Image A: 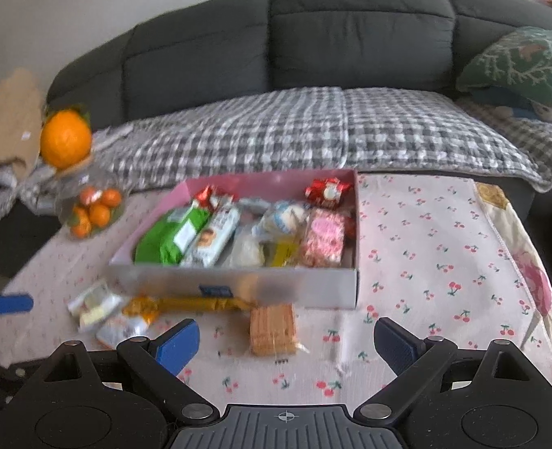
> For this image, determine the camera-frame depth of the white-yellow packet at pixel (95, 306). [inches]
10.9 in
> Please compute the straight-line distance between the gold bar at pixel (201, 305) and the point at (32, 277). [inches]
14.6 in
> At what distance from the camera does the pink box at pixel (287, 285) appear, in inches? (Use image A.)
9.6 in
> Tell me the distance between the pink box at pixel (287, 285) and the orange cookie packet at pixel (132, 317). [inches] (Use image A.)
6.2 in
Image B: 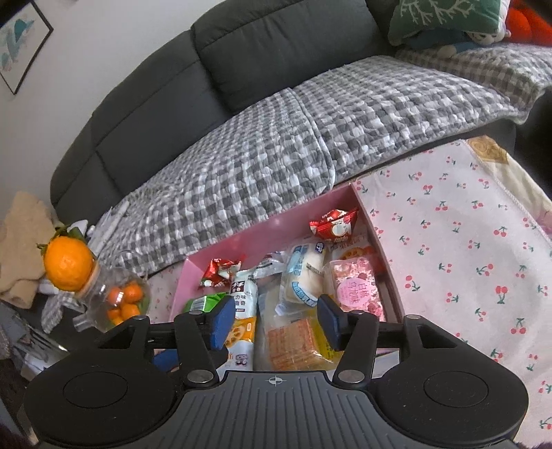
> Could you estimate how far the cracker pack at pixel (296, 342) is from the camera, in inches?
7.1 in
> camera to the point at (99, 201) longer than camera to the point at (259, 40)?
yep
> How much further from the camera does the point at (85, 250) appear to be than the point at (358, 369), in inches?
11.6 in
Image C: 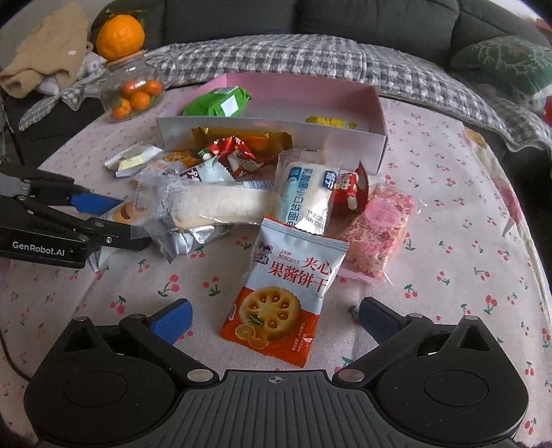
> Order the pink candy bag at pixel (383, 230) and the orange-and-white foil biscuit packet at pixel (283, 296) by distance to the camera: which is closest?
the orange-and-white foil biscuit packet
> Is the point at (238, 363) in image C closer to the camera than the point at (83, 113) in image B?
yep
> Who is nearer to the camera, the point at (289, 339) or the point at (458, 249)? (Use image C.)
the point at (289, 339)
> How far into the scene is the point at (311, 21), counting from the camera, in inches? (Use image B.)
21.9 in
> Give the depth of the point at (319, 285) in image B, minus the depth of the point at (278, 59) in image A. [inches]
-24.6 in
